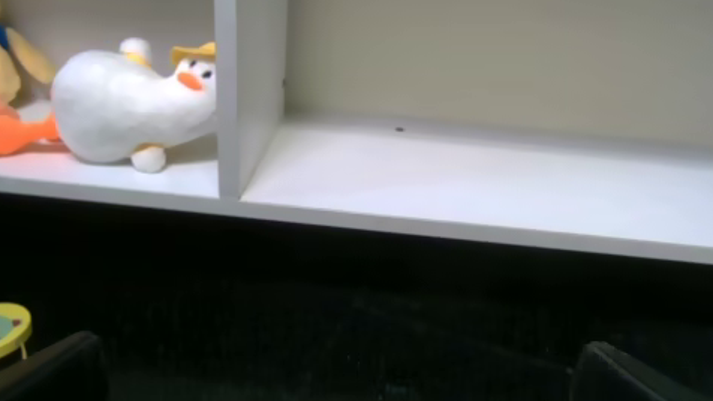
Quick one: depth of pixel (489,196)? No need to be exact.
Close to 35 cm.
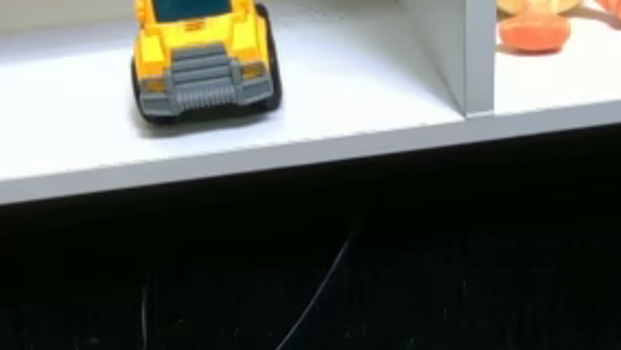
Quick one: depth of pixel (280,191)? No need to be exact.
Close to 45 cm.
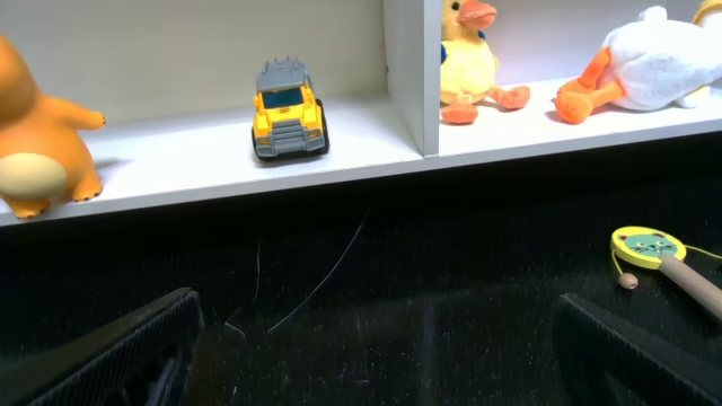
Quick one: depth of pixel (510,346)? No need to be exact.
Close to 26 cm.
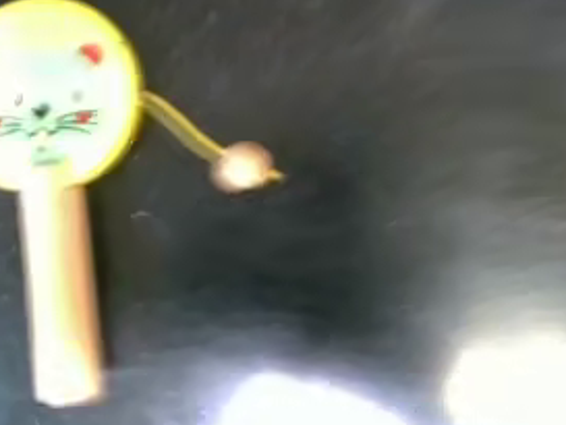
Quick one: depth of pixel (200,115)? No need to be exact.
Close to 18 cm.
